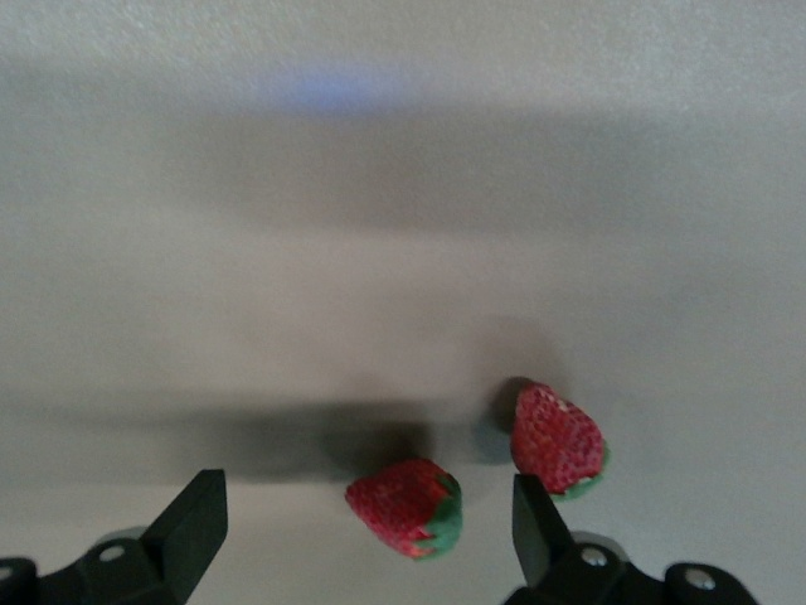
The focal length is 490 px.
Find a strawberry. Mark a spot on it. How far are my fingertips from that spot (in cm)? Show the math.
Where the fingertips would meet: at (374, 482), depth ≈ 16.4 cm
Strawberry: at (409, 503), depth ≈ 15.5 cm
Ahead = object depth − fingertip depth = 15.5 − 16.4 = -0.9 cm
Right of the fingertips ≈ 1.2 cm
Down from the fingertips ≈ 0.4 cm
Distance = √(ahead² + right² + down²) = √((-0.9)² + 1.2² + 0.4²) = 1.6 cm
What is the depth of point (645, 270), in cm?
15.1
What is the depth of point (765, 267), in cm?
15.5
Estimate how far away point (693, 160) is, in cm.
13.9
